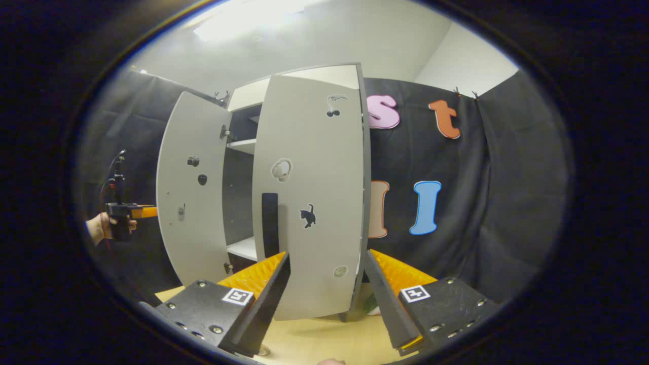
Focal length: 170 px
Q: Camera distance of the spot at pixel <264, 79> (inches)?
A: Roughly 19.0 inches from the viewpoint.
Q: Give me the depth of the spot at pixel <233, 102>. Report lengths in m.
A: The spot at pixel <233, 102> sits about 0.502 metres away.
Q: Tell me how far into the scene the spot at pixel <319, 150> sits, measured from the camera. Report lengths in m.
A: Roughly 0.382 metres.
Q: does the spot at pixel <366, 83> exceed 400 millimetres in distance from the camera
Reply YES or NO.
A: YES
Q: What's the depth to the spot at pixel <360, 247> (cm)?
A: The depth is 38.8 centimetres.
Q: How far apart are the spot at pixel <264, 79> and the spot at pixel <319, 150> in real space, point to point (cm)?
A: My estimate is 46.0 centimetres.
